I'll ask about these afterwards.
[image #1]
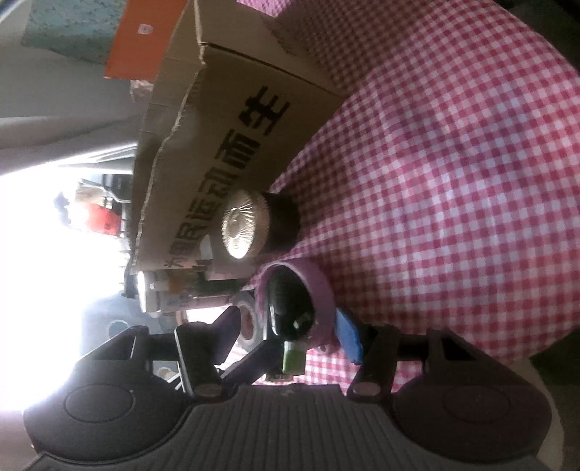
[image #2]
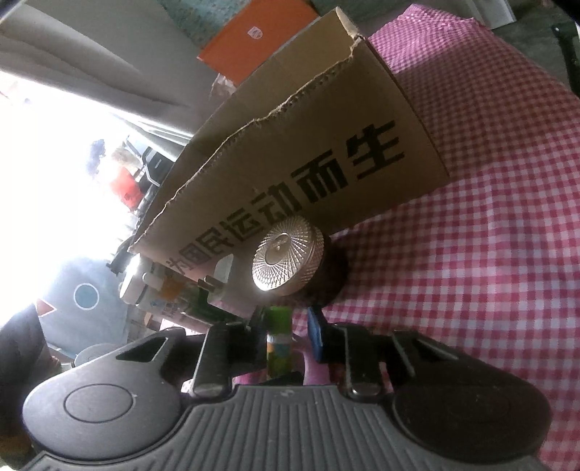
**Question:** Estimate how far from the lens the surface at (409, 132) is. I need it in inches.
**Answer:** ~4.9 inches

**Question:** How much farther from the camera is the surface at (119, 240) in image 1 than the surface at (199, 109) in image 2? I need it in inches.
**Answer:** 33.2 inches

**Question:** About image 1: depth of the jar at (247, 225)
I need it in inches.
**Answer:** ~7.9 inches

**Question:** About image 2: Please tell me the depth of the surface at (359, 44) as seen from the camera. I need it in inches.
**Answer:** ~3.6 inches

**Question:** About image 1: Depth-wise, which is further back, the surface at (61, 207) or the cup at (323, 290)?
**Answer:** the surface at (61, 207)

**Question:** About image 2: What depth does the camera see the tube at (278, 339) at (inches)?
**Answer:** ~4.9 inches

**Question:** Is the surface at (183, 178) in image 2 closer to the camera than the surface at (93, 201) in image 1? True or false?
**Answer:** true

